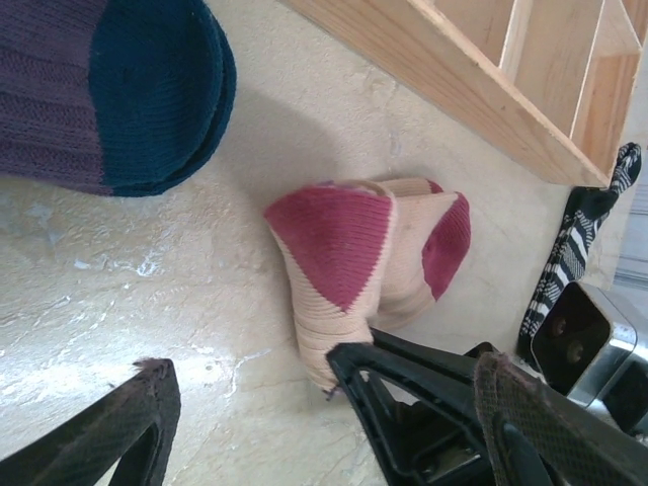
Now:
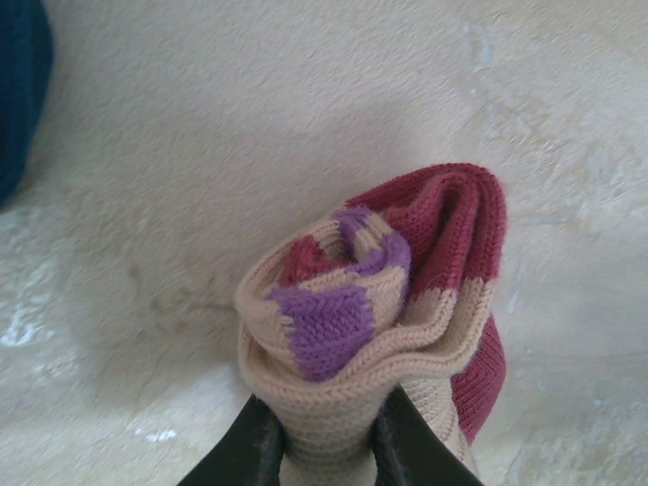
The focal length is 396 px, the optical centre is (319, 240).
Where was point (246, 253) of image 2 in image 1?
[272, 238]
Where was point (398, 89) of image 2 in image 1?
[356, 160]
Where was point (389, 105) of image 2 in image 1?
[350, 168]
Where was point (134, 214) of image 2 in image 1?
[222, 205]
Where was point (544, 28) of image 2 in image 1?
[422, 142]
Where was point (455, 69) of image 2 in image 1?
[382, 155]
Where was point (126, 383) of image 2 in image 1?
[194, 310]
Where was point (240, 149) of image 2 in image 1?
[280, 178]
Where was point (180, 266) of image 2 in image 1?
[238, 240]
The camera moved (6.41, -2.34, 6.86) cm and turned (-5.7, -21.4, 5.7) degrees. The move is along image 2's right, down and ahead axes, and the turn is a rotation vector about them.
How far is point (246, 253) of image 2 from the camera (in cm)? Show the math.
Same point in image 1: (272, 238)
Lens distortion: small
Corrected for the turn = (272, 238) rotated by (5.7, 21.4, -5.7) degrees = (420, 195)
Parallax in x = 420 - 246 = 174 px
Pixels from centre = 420 - 319 = 101 px
Depth = (focal length * move right - pixels from centre * move ahead) / parallax = (396 * 6.41 - 101 * 6.86) / 174 = (2538.36 - 692.86) / 174 = 1845.5 / 174 = 10.6 cm
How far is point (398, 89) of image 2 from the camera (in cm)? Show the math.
Same point in image 1: (356, 160)
Lens distortion: small
Corrected for the turn = (356, 160) rotated by (5.7, 21.4, -5.7) degrees = (510, 94)
Parallax in x = 510 - 398 = 112 px
Pixels from centre = 510 - 319 = 191 px
Depth = (focal length * move right - pixels from centre * move ahead) / parallax = (396 * 6.41 - 191 * 6.86) / 112 = (2538.36 - 1310.26) / 112 = 1228.1 / 112 = 11.0 cm
